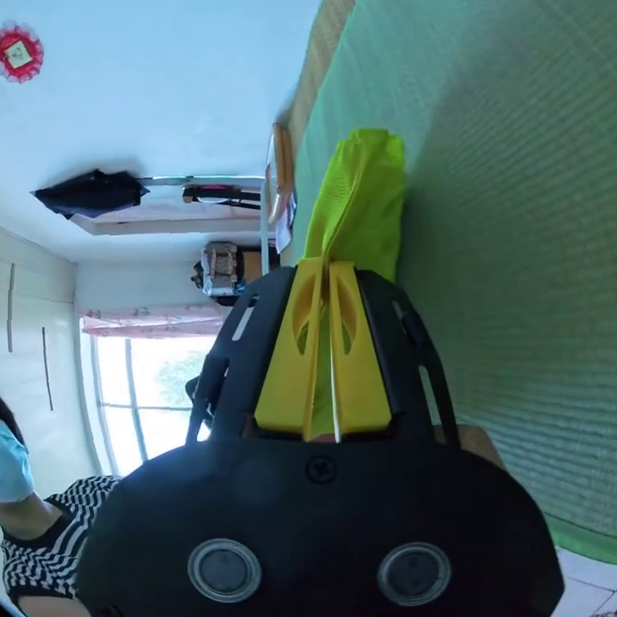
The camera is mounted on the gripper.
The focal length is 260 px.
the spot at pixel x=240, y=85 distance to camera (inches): 43
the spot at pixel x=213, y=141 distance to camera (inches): 61
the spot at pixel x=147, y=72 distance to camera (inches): 34
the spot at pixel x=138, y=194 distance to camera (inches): 73
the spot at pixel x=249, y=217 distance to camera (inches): 128
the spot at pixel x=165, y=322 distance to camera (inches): 176
